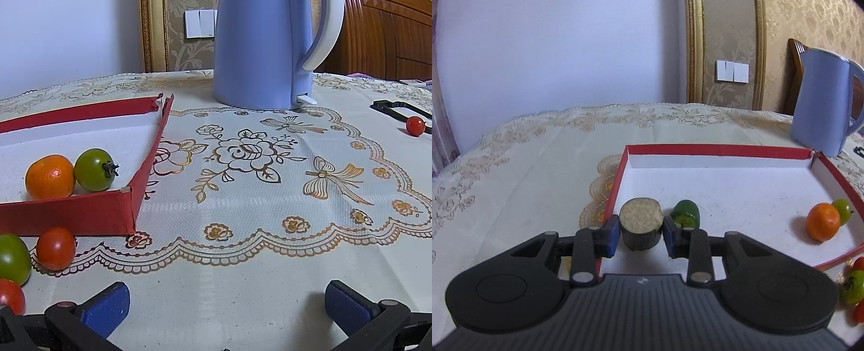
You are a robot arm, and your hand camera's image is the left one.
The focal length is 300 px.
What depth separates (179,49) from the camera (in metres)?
0.866

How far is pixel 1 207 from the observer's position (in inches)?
6.77

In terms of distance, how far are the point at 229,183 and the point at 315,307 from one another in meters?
0.127

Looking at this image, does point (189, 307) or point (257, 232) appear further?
point (257, 232)

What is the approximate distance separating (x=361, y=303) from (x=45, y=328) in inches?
4.20

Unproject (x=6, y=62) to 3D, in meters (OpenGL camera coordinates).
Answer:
(-0.700, 0.405, -0.790)

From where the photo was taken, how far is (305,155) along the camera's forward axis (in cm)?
28.1

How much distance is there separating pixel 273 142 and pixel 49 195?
0.215 m

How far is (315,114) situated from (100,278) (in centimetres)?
33.7

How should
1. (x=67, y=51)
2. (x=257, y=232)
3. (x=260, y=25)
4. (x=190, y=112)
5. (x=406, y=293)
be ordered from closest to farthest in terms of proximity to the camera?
1. (x=406, y=293)
2. (x=257, y=232)
3. (x=260, y=25)
4. (x=190, y=112)
5. (x=67, y=51)

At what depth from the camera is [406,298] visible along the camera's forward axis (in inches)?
5.37

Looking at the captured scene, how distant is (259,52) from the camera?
1.204ft

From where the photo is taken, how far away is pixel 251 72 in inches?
15.01

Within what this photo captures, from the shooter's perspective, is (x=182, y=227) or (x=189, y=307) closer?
(x=189, y=307)

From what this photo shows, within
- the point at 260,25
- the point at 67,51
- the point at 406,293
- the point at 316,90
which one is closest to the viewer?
the point at 406,293

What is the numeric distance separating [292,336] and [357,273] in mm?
60

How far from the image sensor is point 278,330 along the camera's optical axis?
129mm

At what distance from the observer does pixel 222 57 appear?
404mm

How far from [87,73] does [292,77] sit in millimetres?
766

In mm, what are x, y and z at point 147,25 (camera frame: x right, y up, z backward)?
(-201, 443, -794)

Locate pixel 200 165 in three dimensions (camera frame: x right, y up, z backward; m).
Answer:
(-0.013, 0.009, -0.271)

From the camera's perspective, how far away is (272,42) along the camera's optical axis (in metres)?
0.359

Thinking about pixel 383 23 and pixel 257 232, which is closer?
pixel 257 232
